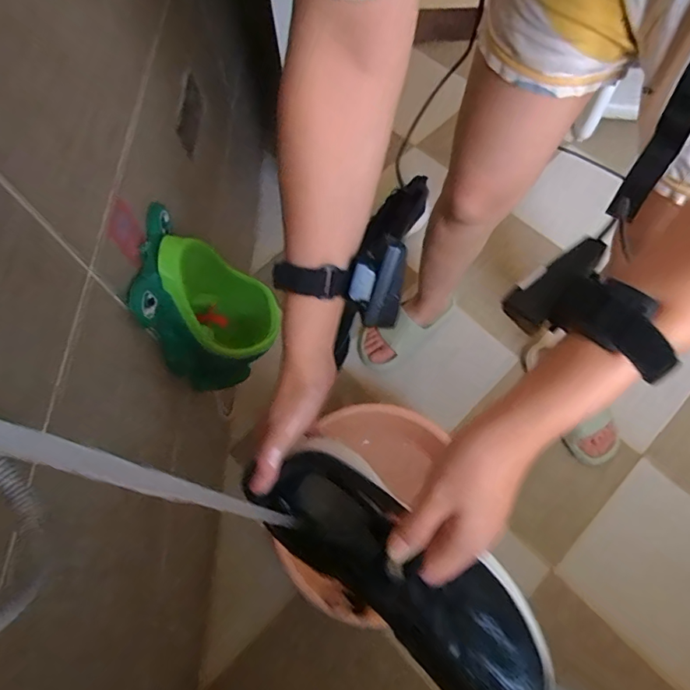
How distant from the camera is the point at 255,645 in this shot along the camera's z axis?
0.811 meters

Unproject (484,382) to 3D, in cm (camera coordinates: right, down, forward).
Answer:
(30.1, 8.1, 98.8)

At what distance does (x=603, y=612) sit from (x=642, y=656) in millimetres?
79

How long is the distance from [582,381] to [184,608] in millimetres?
831

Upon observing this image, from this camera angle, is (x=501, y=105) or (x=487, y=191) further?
(x=487, y=191)

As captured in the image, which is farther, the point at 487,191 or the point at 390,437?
the point at 390,437

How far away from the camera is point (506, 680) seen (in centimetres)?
35.6

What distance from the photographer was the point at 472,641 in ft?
1.177

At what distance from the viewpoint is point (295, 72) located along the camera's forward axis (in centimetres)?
28.5

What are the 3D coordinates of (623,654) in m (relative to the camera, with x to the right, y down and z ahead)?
(0.487, 0.542, 0.803)

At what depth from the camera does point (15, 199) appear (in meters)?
0.363

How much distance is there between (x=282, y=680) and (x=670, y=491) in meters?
0.816

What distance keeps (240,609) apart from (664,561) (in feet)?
2.620

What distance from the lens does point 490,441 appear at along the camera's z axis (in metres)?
0.275

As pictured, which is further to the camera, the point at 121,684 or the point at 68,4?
the point at 121,684

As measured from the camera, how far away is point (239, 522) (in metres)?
0.891

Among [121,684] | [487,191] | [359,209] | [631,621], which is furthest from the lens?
[631,621]

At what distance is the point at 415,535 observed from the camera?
0.297 metres

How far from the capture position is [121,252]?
1.733 feet

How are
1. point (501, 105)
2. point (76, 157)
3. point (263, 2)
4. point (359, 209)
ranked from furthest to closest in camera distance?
point (263, 2)
point (501, 105)
point (76, 157)
point (359, 209)

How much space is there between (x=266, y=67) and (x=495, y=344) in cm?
80.1

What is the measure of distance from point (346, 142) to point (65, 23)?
0.352m

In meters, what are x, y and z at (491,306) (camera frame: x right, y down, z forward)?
(0.323, -0.085, 1.015)
